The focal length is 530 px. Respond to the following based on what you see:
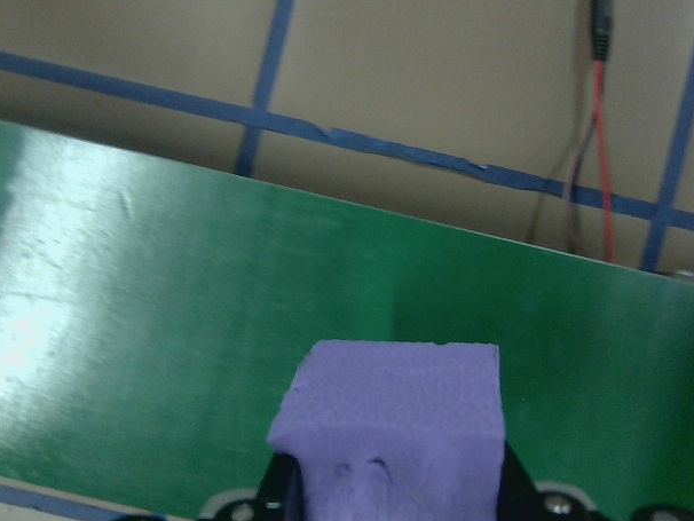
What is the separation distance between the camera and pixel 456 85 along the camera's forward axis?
302 mm

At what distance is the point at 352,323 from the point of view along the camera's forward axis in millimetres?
228

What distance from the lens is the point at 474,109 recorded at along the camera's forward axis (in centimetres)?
30.3

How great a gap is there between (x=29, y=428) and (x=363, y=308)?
0.150 m

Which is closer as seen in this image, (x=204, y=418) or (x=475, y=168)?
(x=204, y=418)

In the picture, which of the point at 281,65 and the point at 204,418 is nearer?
the point at 204,418

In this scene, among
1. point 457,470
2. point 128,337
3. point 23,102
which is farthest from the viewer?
point 23,102

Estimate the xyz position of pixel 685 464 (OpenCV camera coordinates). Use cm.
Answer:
(15.3, 9.2, 23.6)

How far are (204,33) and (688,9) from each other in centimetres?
27.9

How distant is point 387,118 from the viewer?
0.301 m

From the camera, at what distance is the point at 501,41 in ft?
0.992

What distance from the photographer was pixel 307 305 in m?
0.228

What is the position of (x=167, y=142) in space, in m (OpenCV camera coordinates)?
(-0.100, -0.066, 0.297)

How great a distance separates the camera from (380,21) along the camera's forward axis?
0.299 m

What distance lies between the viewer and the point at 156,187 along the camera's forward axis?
22.4 cm

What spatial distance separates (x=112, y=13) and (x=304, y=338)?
0.213m

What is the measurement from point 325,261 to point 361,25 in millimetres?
152
